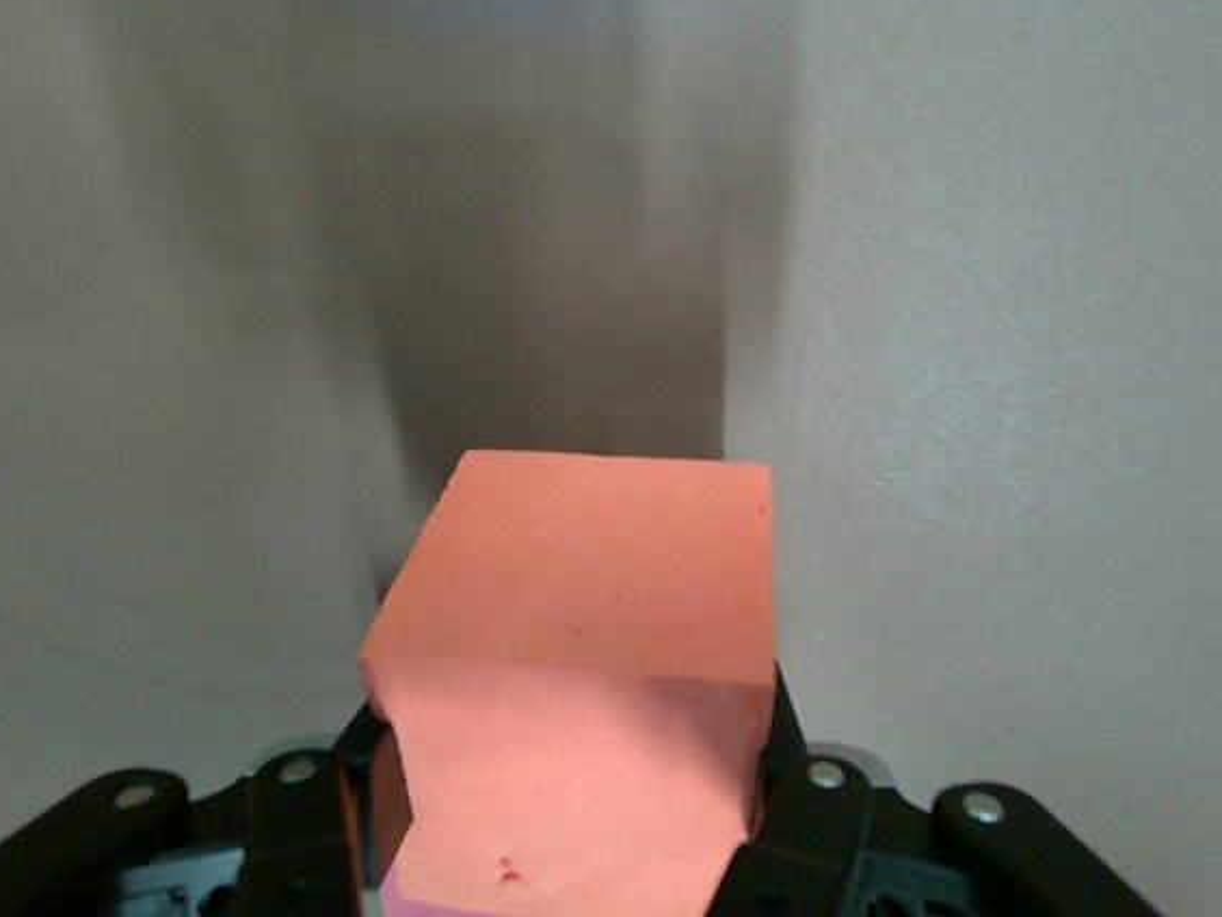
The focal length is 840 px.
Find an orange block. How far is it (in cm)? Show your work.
Position in the image: (569, 652)
Endpoints: (366, 684), (773, 684)
Size in the image = 773 − 366 = 407 px
Actual size ≈ 5.9 cm
Distance = focal length × actual size ÷ size in the image = 840 × 5.9 ÷ 407 = 12.2 cm
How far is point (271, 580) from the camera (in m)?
0.231
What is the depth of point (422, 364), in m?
0.200
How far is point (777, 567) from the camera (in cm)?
21.2
